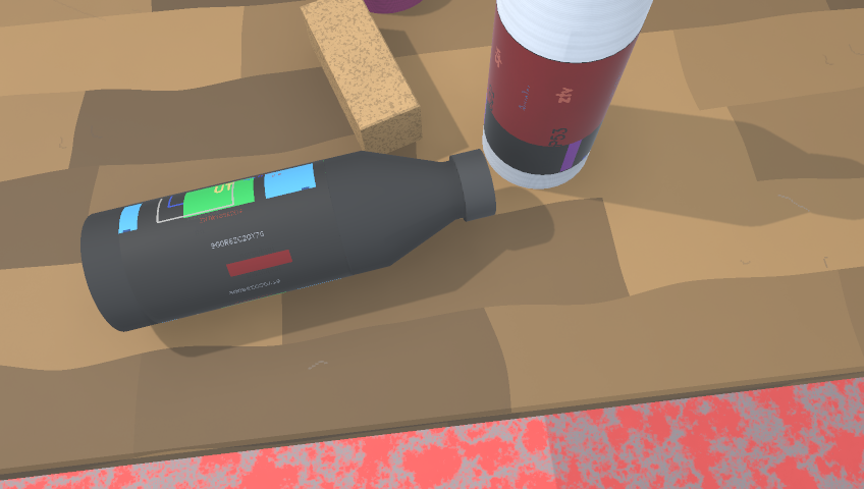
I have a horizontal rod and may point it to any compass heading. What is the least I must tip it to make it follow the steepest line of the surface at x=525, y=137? Approx. 90 degrees.
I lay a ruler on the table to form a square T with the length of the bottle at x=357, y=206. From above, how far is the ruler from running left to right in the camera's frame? Approx. 78 degrees.
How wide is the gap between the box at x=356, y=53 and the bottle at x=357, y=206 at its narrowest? Approx. 0.5in.
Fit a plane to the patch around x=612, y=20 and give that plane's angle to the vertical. Approx. 22 degrees.
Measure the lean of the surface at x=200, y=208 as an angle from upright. Approx. 75 degrees.
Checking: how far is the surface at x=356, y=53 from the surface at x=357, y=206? Approx. 3.6in.
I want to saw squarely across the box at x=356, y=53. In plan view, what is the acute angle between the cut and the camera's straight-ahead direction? Approx. 65 degrees.
